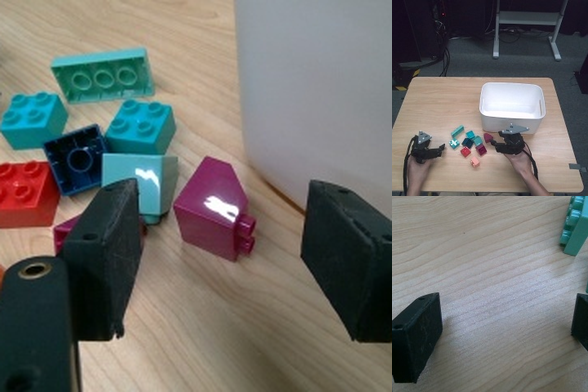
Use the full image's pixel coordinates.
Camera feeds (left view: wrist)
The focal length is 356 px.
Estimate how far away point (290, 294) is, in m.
0.156
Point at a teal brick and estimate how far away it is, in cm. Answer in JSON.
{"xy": [31, 120], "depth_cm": 21.7}
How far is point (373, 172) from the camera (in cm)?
10.5
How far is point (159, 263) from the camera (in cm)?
17.3
